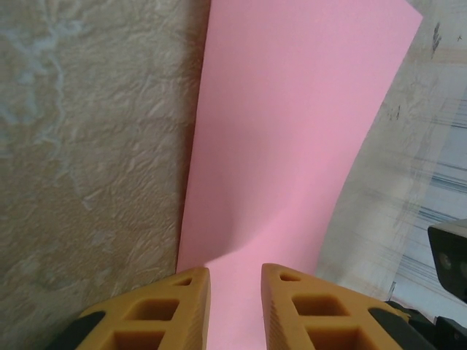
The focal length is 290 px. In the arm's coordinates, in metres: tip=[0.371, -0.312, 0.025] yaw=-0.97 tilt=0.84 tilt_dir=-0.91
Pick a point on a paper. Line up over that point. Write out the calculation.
Paper: at (292, 131)
Going straight down, the gripper lands at: (219, 267)
Error right in the image ≈ 0.036 m
Error up in the image ≈ 0.041 m
Image right, in the arm's axes = (cos(yaw), sin(yaw)) = (cos(-0.97), sin(-0.97)) = (0.565, -0.825)
Image up, in the arm's axes = (-sin(yaw), cos(yaw)) = (0.825, 0.565)
Move = error right * image right + error up * image up = 0.036 * (0.565, -0.825) + 0.041 * (0.825, 0.565) = (0.054, -0.007) m
Target = tip + move = (0.371, -0.312) + (0.054, -0.007) = (0.425, -0.319) m
Distance to move = sqrt(0.054^2 + (-0.007)^2) = 0.054 m
Lined up before the move (within 0.02 m)? 0.054 >= 0.02, so no
